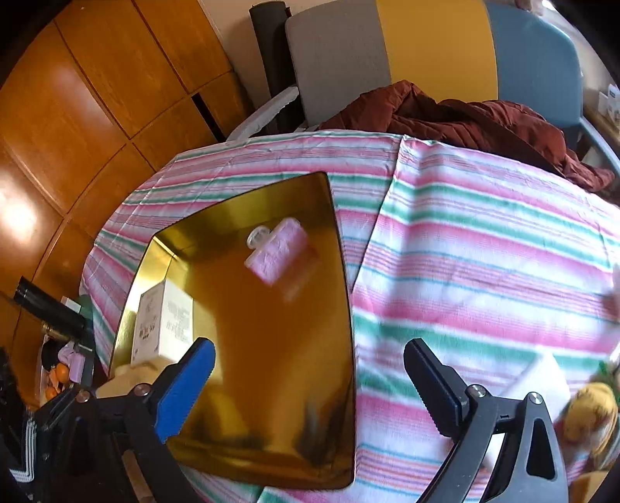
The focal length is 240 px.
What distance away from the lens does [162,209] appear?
461 mm

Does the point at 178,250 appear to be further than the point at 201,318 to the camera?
Yes

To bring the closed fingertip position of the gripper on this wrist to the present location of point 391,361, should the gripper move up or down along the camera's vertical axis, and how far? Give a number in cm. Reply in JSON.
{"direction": "down", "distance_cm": 3.5}

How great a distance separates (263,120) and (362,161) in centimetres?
52.9

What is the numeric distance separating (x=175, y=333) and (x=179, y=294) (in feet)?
0.17

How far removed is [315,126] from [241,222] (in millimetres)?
772

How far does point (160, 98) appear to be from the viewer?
671 millimetres

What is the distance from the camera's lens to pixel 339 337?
19.2cm

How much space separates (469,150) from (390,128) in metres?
0.18

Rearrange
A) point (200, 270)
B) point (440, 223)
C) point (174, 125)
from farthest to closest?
point (174, 125), point (200, 270), point (440, 223)

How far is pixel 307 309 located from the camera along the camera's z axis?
21.5cm

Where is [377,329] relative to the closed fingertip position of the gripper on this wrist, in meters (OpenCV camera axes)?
(0.057, 0.013, 0.063)

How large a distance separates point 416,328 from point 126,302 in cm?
32.8

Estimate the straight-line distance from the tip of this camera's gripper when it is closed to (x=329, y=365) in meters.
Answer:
0.07

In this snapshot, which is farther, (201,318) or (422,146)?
(422,146)

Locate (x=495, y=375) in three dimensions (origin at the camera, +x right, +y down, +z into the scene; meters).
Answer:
(0.149, 0.083, 0.132)

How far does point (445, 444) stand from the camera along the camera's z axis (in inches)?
4.66

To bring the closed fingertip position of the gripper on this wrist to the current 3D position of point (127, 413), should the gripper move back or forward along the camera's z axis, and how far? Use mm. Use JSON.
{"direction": "back", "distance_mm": 79}

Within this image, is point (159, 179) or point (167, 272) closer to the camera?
point (167, 272)

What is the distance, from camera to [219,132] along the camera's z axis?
1011 mm

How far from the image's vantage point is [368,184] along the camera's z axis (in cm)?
27.8

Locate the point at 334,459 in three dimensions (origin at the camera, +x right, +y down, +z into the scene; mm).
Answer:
(20, 142, 138)

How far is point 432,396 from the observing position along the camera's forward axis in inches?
2.98

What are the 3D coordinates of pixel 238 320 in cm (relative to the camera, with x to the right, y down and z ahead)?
(-7.1, 5.1, 23.2)

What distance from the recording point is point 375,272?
217mm

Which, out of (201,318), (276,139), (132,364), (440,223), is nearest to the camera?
(132,364)

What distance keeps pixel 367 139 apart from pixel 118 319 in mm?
524
